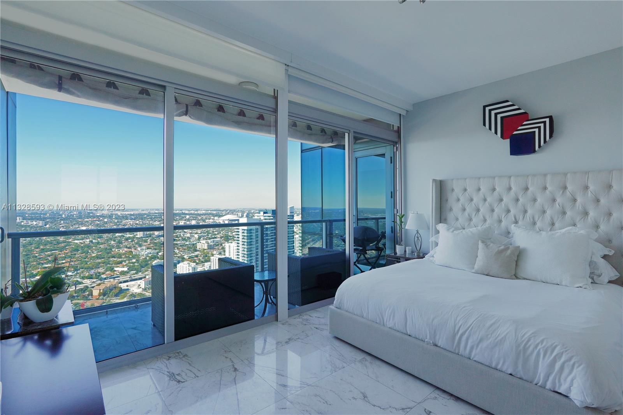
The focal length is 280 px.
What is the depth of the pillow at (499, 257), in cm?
294.2
